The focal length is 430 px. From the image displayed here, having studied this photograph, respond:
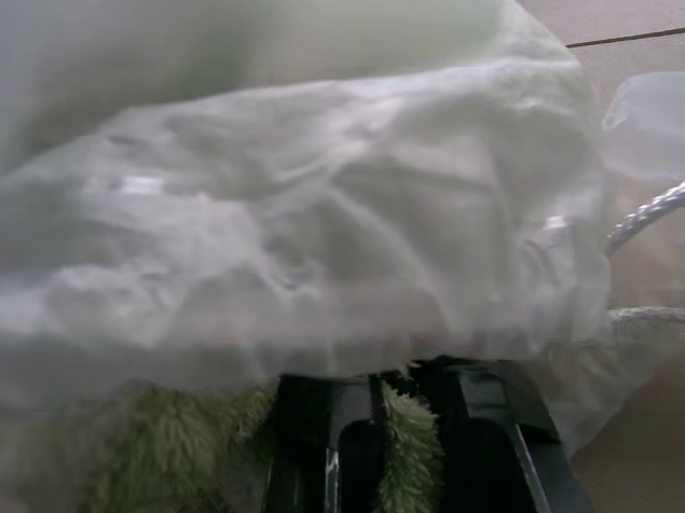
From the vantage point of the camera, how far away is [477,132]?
0.074m

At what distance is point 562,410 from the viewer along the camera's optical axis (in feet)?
0.275

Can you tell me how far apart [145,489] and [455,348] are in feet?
0.162

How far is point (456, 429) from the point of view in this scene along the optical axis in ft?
0.200

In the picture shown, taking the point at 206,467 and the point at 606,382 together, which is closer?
the point at 206,467

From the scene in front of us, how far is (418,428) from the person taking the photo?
2.52 inches

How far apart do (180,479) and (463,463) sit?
3.9 cm

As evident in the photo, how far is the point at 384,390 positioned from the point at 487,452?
0.016m

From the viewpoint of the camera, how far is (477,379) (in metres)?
0.063

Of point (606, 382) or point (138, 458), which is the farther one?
point (606, 382)

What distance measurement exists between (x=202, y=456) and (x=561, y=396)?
0.068m

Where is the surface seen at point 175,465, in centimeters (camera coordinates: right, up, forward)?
(-2.3, -2.9, 5.8)

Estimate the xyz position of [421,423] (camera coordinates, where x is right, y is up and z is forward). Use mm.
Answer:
(12, -25, 64)

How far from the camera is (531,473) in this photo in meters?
0.053

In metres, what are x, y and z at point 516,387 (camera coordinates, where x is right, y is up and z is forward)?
(0.026, -0.019, 0.063)

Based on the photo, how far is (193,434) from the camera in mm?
60

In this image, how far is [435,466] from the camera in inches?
2.44

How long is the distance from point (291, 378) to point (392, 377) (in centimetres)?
1.6

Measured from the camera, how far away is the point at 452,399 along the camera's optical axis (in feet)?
0.206

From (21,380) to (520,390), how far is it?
0.258 ft
